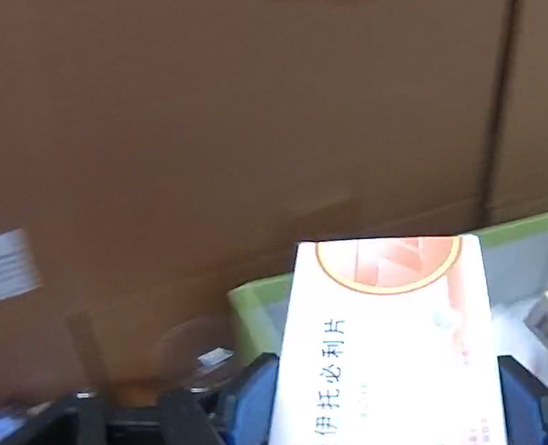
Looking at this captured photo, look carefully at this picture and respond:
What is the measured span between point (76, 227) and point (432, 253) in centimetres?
20.6

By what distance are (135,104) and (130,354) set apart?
0.166m

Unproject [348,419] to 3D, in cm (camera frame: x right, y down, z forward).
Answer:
(1.8, 5.0, 12.5)

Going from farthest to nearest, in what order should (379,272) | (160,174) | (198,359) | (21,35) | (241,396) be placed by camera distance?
(198,359)
(160,174)
(21,35)
(379,272)
(241,396)

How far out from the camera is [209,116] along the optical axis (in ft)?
0.947

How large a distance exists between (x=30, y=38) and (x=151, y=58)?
0.218ft

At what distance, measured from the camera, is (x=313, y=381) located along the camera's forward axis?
0.444 ft

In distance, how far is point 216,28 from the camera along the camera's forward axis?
0.265 meters

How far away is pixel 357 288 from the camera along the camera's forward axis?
158 millimetres

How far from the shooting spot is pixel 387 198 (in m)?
0.369

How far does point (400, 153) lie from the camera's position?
35.5 cm

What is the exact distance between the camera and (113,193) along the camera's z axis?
0.936ft

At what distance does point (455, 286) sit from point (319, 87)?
0.188 metres

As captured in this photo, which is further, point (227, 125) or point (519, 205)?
point (519, 205)

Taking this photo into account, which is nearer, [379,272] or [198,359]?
[379,272]

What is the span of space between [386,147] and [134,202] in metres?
0.172

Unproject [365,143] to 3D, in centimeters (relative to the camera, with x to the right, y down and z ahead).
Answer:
(6.0, -5.3, 34.0)

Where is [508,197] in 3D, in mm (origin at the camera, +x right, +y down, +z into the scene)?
(203, -23, 421)

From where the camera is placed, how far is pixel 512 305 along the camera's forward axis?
0.392 m

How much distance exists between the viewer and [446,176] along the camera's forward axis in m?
0.383

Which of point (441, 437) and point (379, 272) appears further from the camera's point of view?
point (379, 272)

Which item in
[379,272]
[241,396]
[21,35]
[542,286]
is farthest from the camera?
[542,286]

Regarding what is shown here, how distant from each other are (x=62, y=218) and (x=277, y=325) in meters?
0.140
